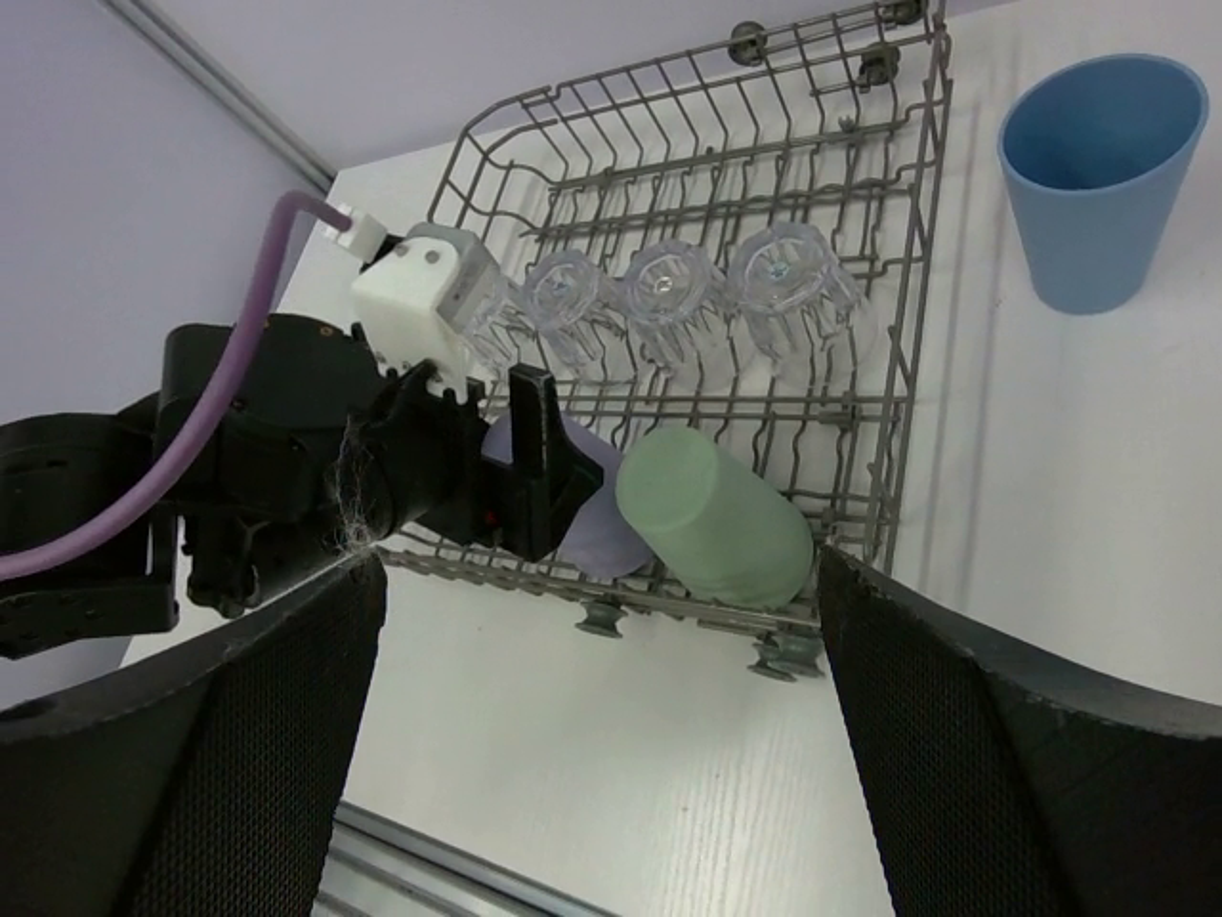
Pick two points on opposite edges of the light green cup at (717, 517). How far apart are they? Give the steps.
Actual size ≈ 7.0 cm
Opposite edges: (672, 571), (754, 473)
Size in the image = sqrt((754 - 672)^2 + (571 - 473)^2) = 128 px
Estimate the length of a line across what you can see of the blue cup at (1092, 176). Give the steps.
Actual size ≈ 8.9 cm
Opposite edges: (999, 140), (1171, 207)
Size in the image = sqrt((1171 - 999)^2 + (207 - 140)^2) = 185 px
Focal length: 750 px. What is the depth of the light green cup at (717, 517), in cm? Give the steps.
Depth = focal length * actual size / size in the image = 750 * 7.0 / 128 = 41.0 cm
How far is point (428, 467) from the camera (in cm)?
33.0
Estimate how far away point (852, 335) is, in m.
0.500
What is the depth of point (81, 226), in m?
0.792
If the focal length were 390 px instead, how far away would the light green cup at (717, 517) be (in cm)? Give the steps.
Depth = focal length * actual size / size in the image = 390 * 7.0 / 128 = 21.3 cm
